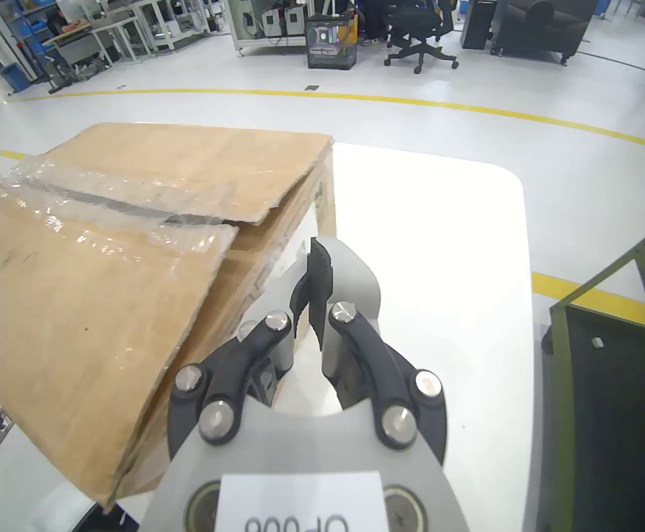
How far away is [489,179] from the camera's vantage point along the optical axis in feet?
1.245

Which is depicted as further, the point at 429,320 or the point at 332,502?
the point at 429,320

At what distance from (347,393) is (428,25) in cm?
301.9

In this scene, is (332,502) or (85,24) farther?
(85,24)

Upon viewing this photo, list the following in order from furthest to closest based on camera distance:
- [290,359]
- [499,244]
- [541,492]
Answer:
1. [541,492]
2. [499,244]
3. [290,359]

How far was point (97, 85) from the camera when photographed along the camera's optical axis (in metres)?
3.150

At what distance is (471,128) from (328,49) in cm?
167.9

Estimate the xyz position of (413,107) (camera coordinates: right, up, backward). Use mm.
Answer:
(736, 1142, -1804)

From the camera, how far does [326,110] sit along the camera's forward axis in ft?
6.203

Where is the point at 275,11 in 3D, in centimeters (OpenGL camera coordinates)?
(-46.0, 273.5, -253.0)

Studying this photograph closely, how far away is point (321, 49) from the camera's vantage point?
7.635 feet

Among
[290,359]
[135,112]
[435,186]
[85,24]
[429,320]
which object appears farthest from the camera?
[85,24]

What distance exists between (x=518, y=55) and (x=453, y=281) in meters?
3.579

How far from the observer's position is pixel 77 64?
3549 millimetres

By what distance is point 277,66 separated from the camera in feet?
8.515

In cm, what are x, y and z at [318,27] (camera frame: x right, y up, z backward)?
(1.5, 221.2, -222.1)

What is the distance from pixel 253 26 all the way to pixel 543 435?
4.143 metres

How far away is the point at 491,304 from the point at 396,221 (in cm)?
15.7

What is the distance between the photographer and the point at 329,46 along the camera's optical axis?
2.292 metres

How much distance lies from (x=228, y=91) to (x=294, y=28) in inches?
45.41

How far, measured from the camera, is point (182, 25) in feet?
12.100

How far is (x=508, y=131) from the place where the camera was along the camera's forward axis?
1534 millimetres

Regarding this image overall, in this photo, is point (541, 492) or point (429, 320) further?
point (541, 492)
